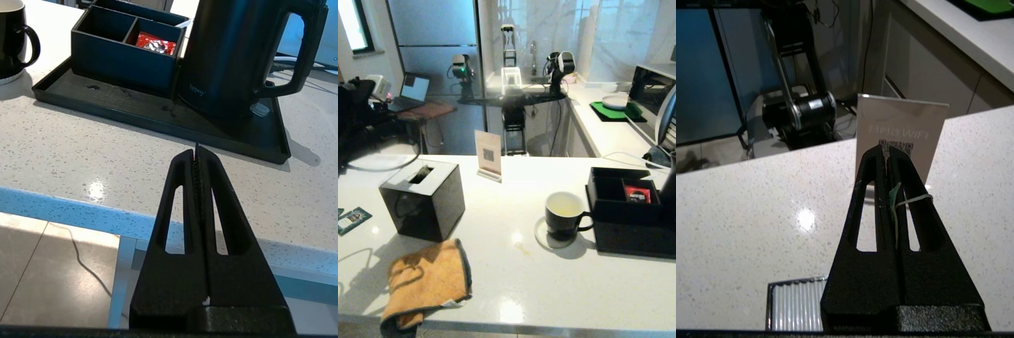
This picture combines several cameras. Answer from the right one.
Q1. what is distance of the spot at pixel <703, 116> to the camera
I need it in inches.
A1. about 68.3 in

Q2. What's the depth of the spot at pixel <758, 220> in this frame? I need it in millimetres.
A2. about 414 mm

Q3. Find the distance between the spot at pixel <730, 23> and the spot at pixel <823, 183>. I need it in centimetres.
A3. about 135.6 cm

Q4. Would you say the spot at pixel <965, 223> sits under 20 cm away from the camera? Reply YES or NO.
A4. NO

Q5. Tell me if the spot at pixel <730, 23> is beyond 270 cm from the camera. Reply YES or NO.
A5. NO

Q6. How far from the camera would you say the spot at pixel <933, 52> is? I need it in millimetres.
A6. about 1024 mm

